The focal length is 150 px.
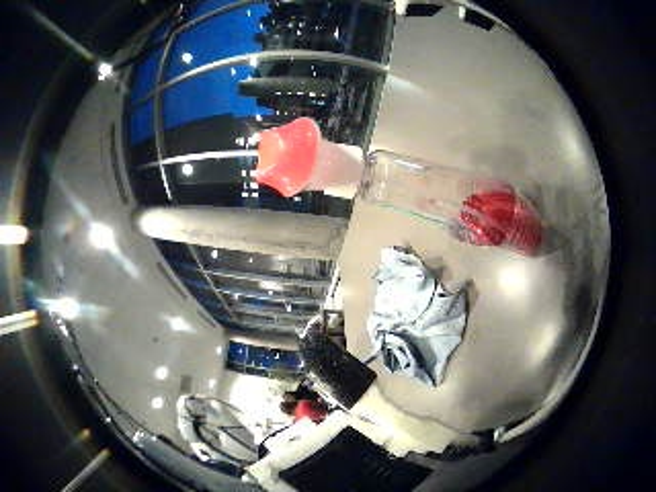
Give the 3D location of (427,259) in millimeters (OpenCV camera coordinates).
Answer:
(216, 35, 294)

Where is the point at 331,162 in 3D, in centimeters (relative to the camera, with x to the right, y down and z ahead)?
(0.2, -3.4, 6.2)

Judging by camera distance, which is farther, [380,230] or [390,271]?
[380,230]

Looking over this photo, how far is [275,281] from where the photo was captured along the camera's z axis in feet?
11.995

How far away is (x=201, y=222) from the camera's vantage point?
174.9 centimetres

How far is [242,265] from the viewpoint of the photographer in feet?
12.013

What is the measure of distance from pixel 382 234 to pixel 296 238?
1.499 metres

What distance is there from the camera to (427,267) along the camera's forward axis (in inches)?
11.49

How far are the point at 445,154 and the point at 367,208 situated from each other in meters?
0.443

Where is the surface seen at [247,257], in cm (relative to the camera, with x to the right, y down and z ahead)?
(-196.8, 36.0, 359.5)

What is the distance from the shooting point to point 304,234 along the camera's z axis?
1919 mm

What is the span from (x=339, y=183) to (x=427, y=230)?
0.314 meters

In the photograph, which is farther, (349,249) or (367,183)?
(349,249)

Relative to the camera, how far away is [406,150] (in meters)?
0.395

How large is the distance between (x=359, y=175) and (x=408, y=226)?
0.356m

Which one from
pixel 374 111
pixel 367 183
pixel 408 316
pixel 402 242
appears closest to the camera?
pixel 367 183

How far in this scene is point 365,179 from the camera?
81 mm

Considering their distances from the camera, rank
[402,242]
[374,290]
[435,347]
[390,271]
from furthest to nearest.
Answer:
[374,290] → [402,242] → [390,271] → [435,347]

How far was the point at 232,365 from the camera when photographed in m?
4.663

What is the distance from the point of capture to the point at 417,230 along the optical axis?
1.119 ft

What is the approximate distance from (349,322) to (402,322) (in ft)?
1.745

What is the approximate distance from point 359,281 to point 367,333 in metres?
0.233
